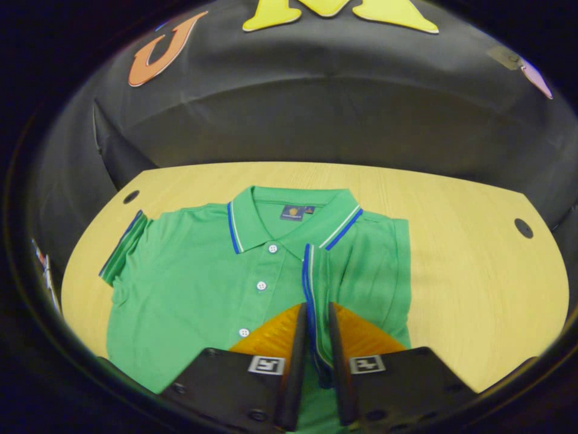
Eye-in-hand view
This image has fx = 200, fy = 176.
<question>How far away does point column 417, row 310 sit from the point where this was shot in inches? Leave out the unit.</question>
<answer>4.9</answer>
<question>How far away does the wooden table at column 471, row 272 sit from the point where this was shot in inches? Leave out the unit.</question>
<answer>5.3</answer>
<question>How far away does the green polo shirt at column 200, row 284 sit from the point where this was shot in inches? Leave out the unit.</question>
<answer>7.0</answer>
<question>How far away does point column 335, row 219 sit from the point where this was shot in inches? Leave out the unit.</question>
<answer>8.9</answer>
<question>How far away does point column 351, row 89 sit from the point where this was shot in inches? Leave out the unit.</question>
<answer>9.3</answer>
<question>How far away does point column 398, row 191 sit from the point where this was shot in inches? Leave out the unit.</question>
<answer>10.5</answer>
